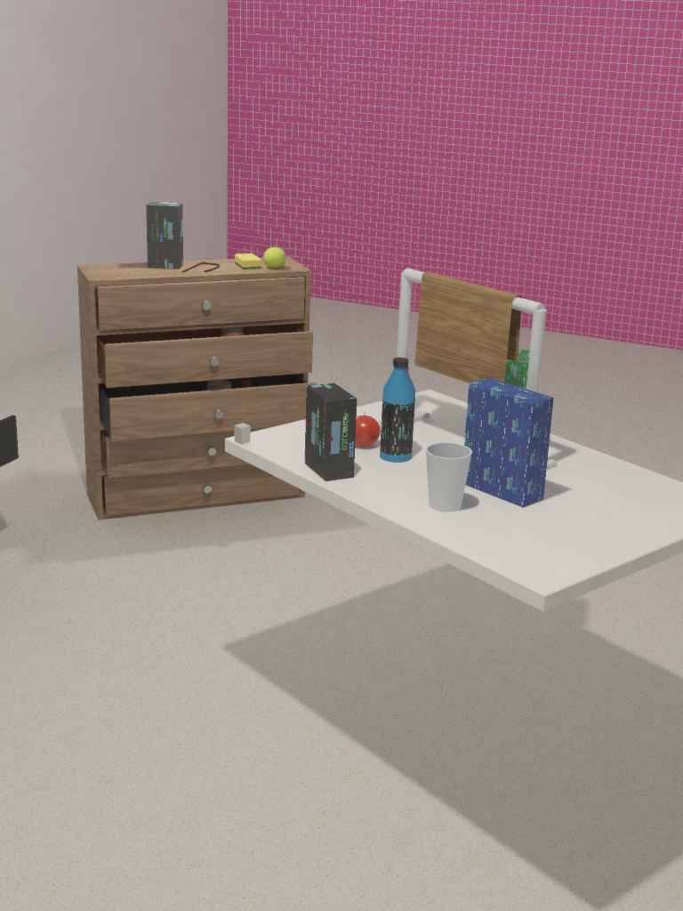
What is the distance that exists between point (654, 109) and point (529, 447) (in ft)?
12.10

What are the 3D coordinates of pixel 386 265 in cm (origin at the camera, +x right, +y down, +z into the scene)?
(22.6, -95.4, 617.3)

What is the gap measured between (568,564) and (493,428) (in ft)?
1.10

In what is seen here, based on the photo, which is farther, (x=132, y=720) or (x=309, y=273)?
(x=309, y=273)

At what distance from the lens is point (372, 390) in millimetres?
4957

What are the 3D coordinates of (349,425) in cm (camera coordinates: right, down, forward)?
(1.4, -5.6, 231.0)

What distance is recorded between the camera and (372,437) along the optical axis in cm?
248.5

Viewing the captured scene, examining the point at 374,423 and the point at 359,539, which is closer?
the point at 374,423

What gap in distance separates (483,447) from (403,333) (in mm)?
400

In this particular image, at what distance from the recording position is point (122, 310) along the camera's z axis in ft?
11.37

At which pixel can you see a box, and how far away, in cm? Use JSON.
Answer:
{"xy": [508, 440], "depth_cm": 223.5}

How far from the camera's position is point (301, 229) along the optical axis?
630.8cm

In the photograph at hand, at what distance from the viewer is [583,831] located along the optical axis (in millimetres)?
2385

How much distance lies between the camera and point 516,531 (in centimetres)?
214.6

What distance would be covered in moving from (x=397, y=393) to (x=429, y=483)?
249 millimetres

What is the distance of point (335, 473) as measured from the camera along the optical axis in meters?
2.33

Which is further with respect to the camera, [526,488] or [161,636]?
[161,636]

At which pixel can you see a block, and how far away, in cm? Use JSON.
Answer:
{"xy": [242, 433], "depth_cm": 249.5}

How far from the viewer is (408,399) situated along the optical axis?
7.859 feet
